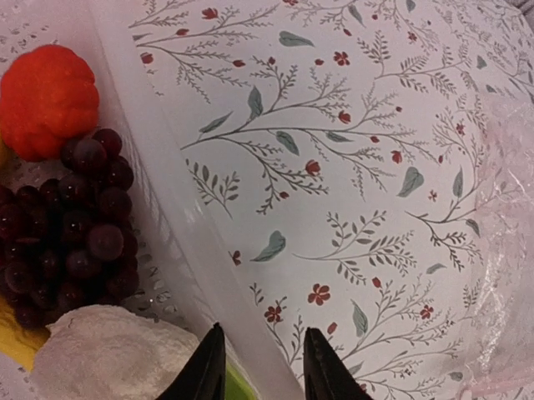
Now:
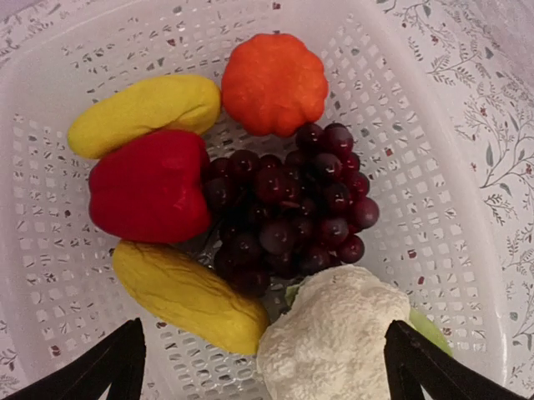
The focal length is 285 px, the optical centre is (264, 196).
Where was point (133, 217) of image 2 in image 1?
out of view
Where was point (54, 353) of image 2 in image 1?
out of view
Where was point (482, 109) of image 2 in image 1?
[459, 126]
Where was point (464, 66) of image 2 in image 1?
[445, 72]
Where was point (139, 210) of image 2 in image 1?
out of view
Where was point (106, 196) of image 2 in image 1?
out of view
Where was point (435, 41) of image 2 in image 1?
[413, 39]
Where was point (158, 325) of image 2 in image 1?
hidden
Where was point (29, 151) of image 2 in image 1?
out of view
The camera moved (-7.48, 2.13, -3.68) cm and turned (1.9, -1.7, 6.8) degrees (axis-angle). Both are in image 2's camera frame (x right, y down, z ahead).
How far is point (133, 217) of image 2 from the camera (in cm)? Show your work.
Same point in image 1: out of view, so can't triangulate
Estimated depth ≈ 15.4 cm
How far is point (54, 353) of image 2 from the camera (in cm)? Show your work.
Same point in image 1: out of view, so can't triangulate
Estimated depth ≈ 11.0 cm
